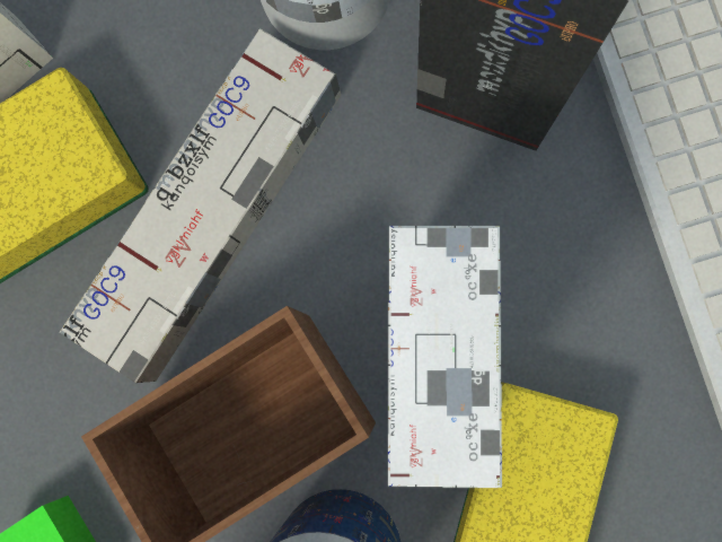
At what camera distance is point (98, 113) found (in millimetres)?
466

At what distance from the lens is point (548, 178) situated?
0.469 meters

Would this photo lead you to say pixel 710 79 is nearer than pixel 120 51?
Yes

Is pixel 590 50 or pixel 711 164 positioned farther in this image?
pixel 711 164

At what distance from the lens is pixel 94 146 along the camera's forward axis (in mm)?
443

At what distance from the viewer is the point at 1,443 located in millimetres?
471

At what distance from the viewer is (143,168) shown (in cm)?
48.2

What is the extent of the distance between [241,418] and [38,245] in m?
0.144

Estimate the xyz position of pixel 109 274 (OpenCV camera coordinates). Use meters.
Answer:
(-0.130, 0.002, 0.439)

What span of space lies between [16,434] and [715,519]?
1.247 ft

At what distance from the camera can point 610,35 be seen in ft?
1.513

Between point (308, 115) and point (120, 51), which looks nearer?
point (308, 115)

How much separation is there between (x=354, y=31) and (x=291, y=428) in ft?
0.721

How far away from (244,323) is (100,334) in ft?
0.252

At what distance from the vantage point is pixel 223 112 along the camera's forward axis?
1.459 ft

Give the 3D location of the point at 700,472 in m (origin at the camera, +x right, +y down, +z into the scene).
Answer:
(0.179, 0.106, 0.449)

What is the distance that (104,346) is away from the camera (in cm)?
43.6

